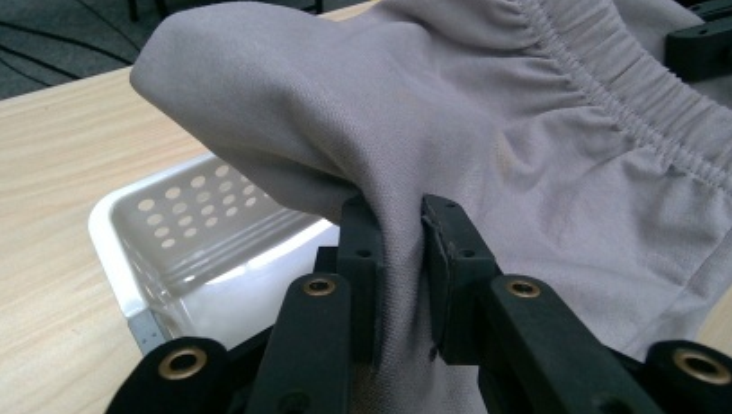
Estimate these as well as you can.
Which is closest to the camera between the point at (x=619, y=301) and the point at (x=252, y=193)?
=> The closer one is the point at (x=619, y=301).
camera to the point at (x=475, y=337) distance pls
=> Depth: 8cm.
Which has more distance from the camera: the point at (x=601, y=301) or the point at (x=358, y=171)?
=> The point at (x=601, y=301).
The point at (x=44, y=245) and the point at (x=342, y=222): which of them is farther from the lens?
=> The point at (x=44, y=245) is the farther one.
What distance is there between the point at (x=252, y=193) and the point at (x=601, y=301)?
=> I get 21cm.
